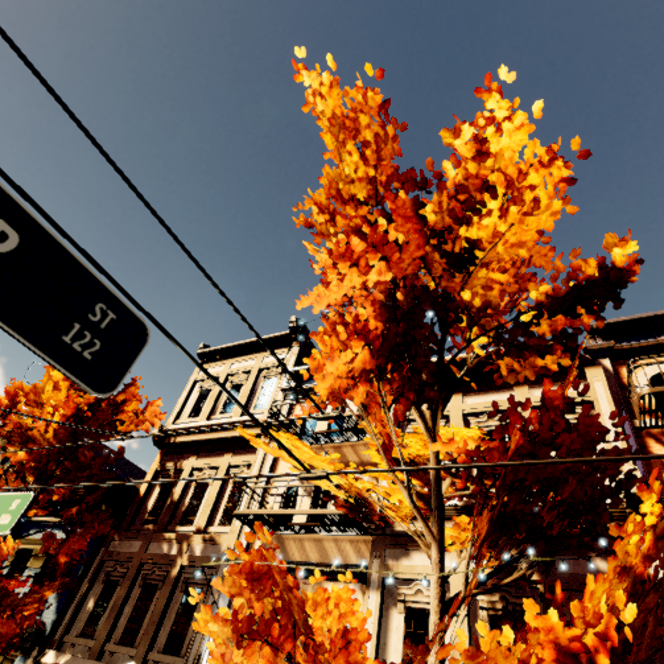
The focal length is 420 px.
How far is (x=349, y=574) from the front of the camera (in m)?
6.96

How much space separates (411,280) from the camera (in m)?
5.33

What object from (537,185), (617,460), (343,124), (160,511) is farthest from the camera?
(160,511)

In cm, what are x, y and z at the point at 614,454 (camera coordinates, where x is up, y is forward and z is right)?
(-149, 518, 349)

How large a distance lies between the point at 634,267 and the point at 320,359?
175 inches

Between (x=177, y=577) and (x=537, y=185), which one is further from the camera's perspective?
(x=177, y=577)

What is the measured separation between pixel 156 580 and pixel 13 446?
5301 mm

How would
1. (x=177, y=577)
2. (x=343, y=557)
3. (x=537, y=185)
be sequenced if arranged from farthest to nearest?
(x=177, y=577) → (x=343, y=557) → (x=537, y=185)

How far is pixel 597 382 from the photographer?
30.9 ft

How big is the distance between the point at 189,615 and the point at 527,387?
33.1 ft

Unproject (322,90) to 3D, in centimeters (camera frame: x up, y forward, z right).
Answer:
(322, 545, -11)

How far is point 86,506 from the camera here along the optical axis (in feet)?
40.9

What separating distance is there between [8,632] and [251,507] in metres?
5.61

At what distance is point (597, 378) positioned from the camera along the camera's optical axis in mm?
9487

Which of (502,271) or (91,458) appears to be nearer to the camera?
(502,271)

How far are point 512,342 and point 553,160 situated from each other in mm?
2387

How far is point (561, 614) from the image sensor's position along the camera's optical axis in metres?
3.95

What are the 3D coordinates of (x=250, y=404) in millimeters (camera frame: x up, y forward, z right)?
(-2545, 15400, -2892)

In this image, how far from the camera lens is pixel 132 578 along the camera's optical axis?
12.4 metres

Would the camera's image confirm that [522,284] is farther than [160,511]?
No

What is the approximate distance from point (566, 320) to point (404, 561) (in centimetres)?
619

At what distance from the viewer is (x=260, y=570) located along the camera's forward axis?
4.58 m

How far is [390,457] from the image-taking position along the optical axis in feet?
24.1
